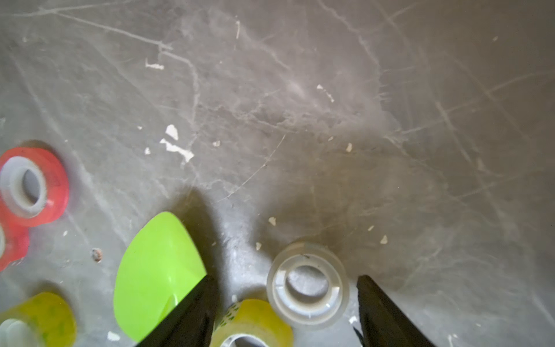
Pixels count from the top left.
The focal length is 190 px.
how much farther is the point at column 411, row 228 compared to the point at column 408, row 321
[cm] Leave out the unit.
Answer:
4.2
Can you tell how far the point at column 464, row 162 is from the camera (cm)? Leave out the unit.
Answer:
10.2
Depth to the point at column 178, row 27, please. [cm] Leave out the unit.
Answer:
11.7
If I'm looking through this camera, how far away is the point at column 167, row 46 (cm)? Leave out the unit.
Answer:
11.9
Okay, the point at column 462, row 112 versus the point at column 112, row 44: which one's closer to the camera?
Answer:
point at column 462, row 112
